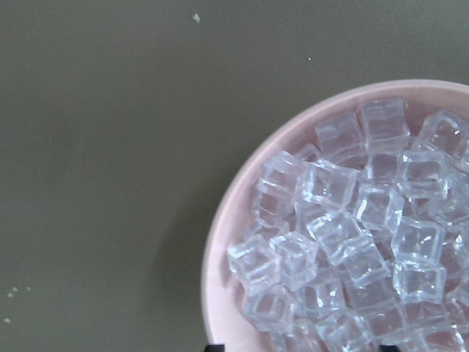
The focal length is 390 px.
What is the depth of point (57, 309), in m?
0.274
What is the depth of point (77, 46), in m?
0.252
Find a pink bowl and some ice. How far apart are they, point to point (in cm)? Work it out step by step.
Pink bowl: pixel (426, 97), depth ≈ 19.6 cm
Ice: pixel (254, 264), depth ≈ 20.6 cm
Offset across the image ≈ 12.4 cm
Depth offset = 20.6 − 19.6 = 1.0 cm
Distance = √(offset across the image² + depth offset²) = √(12.4² + 1.0²) = 12.4 cm
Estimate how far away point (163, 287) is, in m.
0.274
